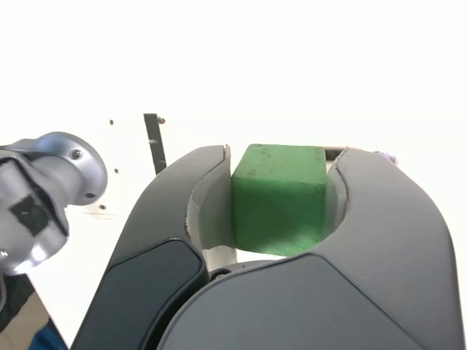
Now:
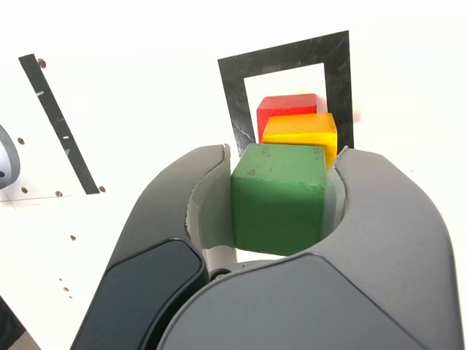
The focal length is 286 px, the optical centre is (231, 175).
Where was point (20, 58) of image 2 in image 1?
[144, 114]
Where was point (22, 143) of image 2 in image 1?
[117, 172]
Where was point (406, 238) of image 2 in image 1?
on the gripper
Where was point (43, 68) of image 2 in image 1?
[161, 124]
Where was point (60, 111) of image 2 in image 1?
[164, 155]
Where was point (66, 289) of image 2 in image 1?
hidden
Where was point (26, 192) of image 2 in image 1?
[104, 208]
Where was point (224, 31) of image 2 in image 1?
[319, 133]
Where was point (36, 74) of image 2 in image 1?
[154, 127]
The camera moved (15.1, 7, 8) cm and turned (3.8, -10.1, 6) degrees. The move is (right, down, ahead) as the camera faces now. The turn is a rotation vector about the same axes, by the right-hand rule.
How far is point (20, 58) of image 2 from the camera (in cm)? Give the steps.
In image 1: (144, 114)
Lens distortion: small
With the camera's turn undone = (144, 114) rotated by (-3.8, 10.1, -6) degrees = (193, 142)
Disparity in x = 193 - 20 = 173 px
Pixels from centre = 193 - 231 = -38 px
Depth = (focal length * move right - pixels from centre * move ahead) / disparity = (286 * 15.1 - (-38) * 8) / 173 = (4318.6 - (-304)) / 173 = 4622.6 / 173 = 26.7 cm
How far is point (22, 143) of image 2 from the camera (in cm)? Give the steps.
In image 1: (117, 172)
Lens distortion: small
With the camera's turn undone = (117, 172) rotated by (-3.8, 10.1, -6) degrees = (173, 199)
Disparity in x = 173 - 22 = 151 px
Pixels from centre = 173 - 231 = -58 px
Depth = (focal length * move right - pixels from centre * move ahead) / disparity = (286 * 15.1 - (-58) * 8) / 151 = (4318.6 - (-464)) / 151 = 4782.6 / 151 = 31.7 cm
